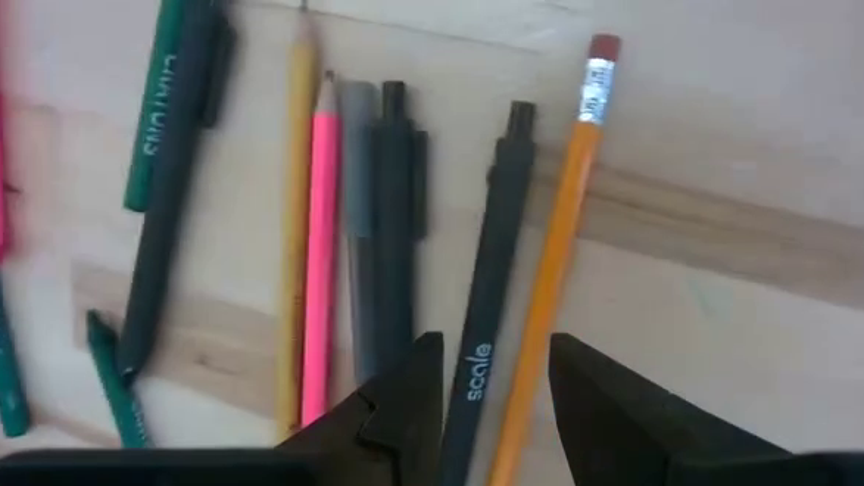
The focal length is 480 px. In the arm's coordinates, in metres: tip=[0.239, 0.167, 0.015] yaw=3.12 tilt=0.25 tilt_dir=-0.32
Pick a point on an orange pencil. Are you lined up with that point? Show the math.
Orange pencil: pixel (546, 280)
Spot straight below the gripper: (515, 305)
Offset right in the picture ~ 0.009 m
Offset up in the picture ~ 0.009 m
Picture right, in the arm's axes = (cos(yaw), sin(yaw)) = (cos(3.12), sin(3.12)) = (-1.000, 0.022)
Picture up, in the arm's axes = (-sin(yaw), cos(yaw)) = (-0.022, -1.000)
Move = offset right * picture right + offset up * picture up = 0.009 * (-1.000, 0.022) + 0.009 * (-0.022, -1.000) = (-0.009, -0.009) m
Target = tip + move = (0.239, 0.167) + (-0.009, -0.009) = (0.230, 0.158) m
Length of the move = sqrt((-0.009)**2 + (-0.009)**2) = 0.013 m
Lined up (within 0.02 m)? 0.013 < 0.02, so yes
